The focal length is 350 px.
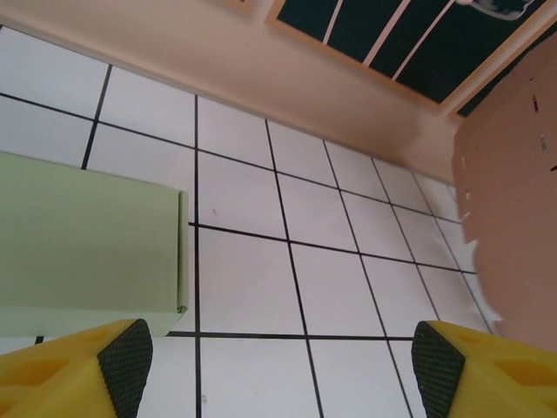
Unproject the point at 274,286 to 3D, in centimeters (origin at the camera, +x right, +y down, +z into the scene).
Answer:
(-0.2, 7.0, 32.0)

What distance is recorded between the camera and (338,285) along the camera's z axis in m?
0.362

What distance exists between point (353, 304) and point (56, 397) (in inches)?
12.92

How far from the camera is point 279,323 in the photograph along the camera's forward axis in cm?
29.9

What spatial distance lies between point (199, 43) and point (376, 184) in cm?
31.6

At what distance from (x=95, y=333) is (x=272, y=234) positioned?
0.278 meters

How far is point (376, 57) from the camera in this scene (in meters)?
0.473

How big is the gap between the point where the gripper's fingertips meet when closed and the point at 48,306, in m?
0.157

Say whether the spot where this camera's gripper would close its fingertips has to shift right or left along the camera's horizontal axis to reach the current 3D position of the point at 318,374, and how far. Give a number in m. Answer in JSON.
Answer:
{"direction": "right", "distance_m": 0.034}

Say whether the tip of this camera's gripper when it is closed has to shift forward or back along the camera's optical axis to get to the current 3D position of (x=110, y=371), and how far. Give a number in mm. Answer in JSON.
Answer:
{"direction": "back", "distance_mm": 19}

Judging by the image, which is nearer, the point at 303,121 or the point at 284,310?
the point at 284,310

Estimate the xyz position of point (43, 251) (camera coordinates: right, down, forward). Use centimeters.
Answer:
(-13.7, 2.4, 20.0)

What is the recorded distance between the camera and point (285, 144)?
18.42 inches

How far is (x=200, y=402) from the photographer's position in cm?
23.2

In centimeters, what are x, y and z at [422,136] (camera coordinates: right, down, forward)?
(25.6, -13.1, 60.4)

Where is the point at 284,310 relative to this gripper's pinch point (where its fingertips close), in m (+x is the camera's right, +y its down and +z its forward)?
(0.005, 0.055, 0.216)

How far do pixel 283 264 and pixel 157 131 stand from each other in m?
0.191

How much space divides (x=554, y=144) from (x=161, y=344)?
1.243ft

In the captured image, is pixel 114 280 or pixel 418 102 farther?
pixel 418 102

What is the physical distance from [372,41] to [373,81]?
62 millimetres

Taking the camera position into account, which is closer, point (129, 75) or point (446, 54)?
point (129, 75)

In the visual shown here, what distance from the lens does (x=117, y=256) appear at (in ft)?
0.722

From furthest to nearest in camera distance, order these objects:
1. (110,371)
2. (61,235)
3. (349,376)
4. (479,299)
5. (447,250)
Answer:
(447,250)
(479,299)
(349,376)
(61,235)
(110,371)

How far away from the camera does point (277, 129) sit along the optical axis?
0.478 metres

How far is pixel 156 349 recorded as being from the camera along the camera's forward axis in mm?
237

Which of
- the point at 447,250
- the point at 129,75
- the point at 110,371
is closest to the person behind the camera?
the point at 110,371

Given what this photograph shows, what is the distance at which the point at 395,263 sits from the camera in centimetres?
43.3
